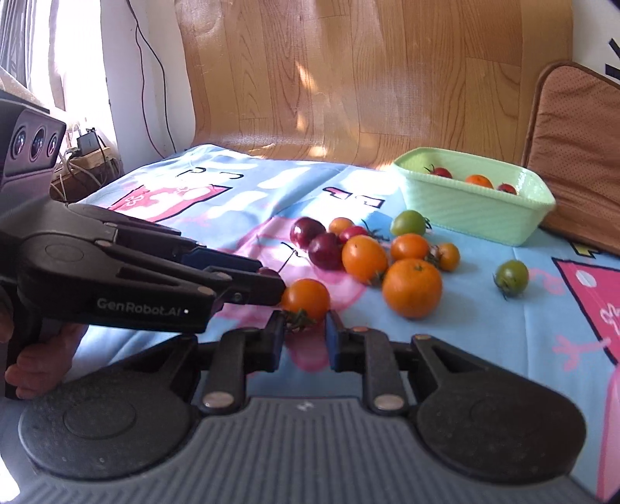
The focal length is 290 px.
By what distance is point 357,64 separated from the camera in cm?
39.0

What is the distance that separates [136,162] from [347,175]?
58.6 cm

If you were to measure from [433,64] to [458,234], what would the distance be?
275mm

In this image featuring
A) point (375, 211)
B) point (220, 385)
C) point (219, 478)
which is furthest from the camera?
point (375, 211)

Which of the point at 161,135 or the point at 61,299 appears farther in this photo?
the point at 161,135

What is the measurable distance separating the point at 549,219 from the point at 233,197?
0.401 m

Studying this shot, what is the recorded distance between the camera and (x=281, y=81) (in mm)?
479

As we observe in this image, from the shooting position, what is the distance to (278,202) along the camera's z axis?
0.319 meters

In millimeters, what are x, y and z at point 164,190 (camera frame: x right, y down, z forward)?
(-219, -93, 414)

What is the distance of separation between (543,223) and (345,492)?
1.162 ft

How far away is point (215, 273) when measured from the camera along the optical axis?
0.464 feet

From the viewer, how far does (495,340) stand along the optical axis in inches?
5.59

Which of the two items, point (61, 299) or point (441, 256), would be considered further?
point (441, 256)

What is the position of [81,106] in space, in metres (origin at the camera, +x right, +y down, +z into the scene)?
(-0.676, -0.436, 0.605)

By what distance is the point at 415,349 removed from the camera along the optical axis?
0.083 metres

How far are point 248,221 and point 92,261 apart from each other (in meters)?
0.207

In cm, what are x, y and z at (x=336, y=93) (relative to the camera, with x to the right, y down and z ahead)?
(5.6, -26.6, 44.1)

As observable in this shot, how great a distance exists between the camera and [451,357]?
0.072 meters

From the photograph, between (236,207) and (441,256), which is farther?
(236,207)

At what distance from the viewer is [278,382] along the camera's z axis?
13.8 centimetres

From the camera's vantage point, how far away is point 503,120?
32.9 cm

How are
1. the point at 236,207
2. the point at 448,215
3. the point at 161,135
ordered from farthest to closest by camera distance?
the point at 161,135
the point at 236,207
the point at 448,215

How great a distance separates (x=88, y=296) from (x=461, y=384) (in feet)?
0.369
